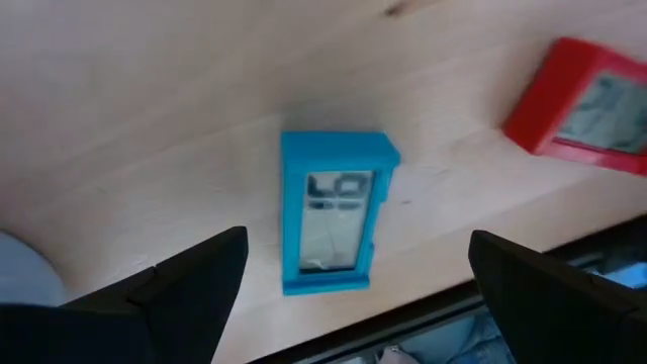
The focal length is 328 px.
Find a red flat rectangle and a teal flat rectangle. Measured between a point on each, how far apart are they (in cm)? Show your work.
Red flat rectangle: pixel (586, 96), depth ~ 10.2 cm
Teal flat rectangle: pixel (334, 213), depth ~ 11.2 cm
Difference in the image plane ~ 8.8 cm
Depth difference = 11.2 - 10.2 = 1.0 cm
Distance = sqrt(difference in the image plane**2 + depth difference**2) = sqrt(8.8**2 + 1.0**2) = 8.9 cm
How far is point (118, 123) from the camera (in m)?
0.09
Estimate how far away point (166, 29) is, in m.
0.08
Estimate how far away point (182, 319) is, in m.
0.07
